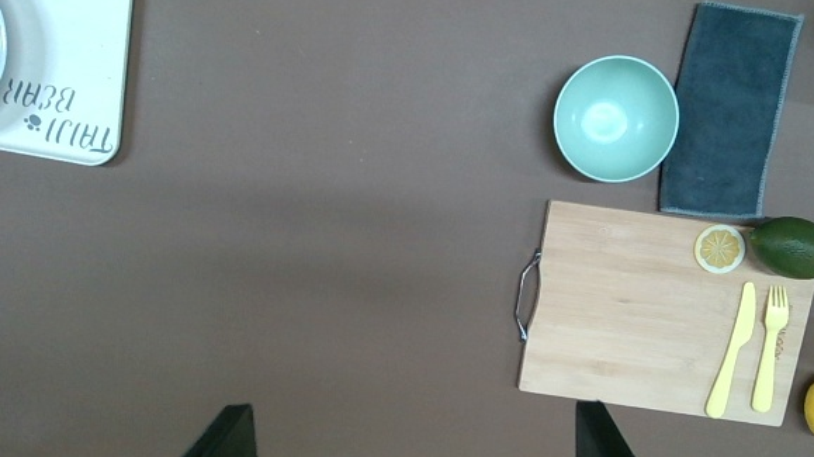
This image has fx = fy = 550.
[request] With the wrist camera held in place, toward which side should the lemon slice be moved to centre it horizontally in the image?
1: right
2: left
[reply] 2: left
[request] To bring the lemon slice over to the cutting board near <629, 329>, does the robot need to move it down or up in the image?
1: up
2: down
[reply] 2: down
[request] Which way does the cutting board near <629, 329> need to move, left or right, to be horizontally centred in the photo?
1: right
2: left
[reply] 2: left
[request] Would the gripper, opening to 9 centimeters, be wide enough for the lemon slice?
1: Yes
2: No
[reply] 1: Yes
